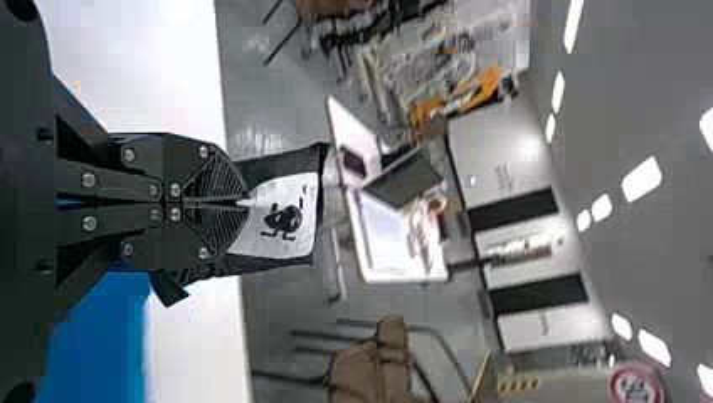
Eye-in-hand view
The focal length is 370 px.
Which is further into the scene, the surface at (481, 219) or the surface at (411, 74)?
the surface at (481, 219)

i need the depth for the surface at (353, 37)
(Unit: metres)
approximately 3.23 m

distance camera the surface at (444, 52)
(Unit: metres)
approximately 4.11 m

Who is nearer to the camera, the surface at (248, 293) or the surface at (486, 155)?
the surface at (248, 293)

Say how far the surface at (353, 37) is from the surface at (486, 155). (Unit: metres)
approximately 5.24 m

